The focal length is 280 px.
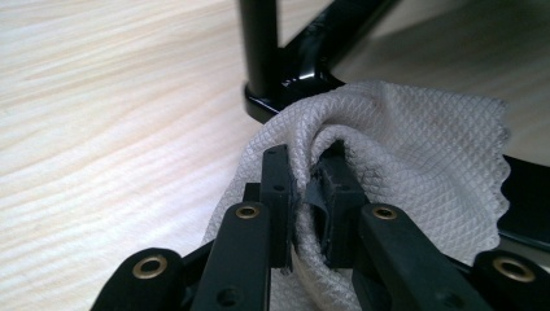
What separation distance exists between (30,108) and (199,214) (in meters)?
0.125

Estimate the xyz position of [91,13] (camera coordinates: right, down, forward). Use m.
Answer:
(-0.135, -0.105, 0.207)

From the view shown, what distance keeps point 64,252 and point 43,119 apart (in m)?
0.082

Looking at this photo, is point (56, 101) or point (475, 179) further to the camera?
point (56, 101)

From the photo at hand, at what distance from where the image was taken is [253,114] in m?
0.146

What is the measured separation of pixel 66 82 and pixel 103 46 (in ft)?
0.116

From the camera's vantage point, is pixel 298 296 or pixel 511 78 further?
pixel 511 78

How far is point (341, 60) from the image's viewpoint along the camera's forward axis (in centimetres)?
16.6

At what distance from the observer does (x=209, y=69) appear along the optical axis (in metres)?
0.171

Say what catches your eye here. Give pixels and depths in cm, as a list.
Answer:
- thin post (258, 44): 11.5 cm
- white textured cloth (401, 141): 10.3 cm

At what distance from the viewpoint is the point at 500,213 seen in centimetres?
9.1

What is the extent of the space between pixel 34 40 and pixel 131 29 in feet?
0.218

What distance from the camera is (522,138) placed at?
135mm

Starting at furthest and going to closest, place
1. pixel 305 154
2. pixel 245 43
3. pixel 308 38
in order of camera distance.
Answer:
pixel 308 38 → pixel 245 43 → pixel 305 154

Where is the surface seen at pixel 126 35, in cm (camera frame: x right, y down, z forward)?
(-10.1, -8.2, 19.1)

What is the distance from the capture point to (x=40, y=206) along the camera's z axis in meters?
0.128

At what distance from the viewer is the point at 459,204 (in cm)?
9.0

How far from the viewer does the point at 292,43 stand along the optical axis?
15.0 centimetres
